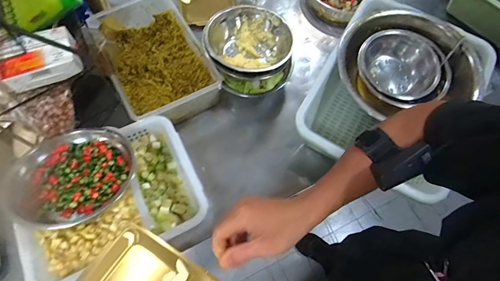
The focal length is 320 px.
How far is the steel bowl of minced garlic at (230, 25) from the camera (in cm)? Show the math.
Edges: (203, 38), (292, 38)
True span: about 19.6 cm
Apparent span = 292 - 203 = 89 px
Depth = focal length * true span / apparent span = 320 * 19.6 / 89 = 70.5 cm
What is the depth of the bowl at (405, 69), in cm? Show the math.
Edges: (357, 65), (441, 65)
True span: about 18.3 cm
Apparent span = 441 - 357 = 84 px
Depth = focal length * true span / apparent span = 320 * 18.3 / 84 = 69.7 cm
